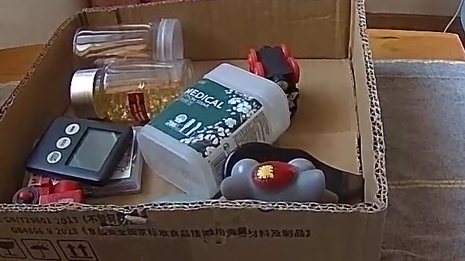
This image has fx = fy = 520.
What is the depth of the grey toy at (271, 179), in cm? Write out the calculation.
Physical size ~ 4.8 cm
Edge pixels: (225, 178), (325, 181)
Size in the image = sqrt((325 - 225)**2 + (181 - 178)**2) = 100 px
Depth = focal length * physical size / size in the image = 520 * 4.8 / 100 = 25.0 cm
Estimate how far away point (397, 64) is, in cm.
46.8
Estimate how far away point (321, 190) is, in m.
0.250
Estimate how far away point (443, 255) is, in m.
0.314
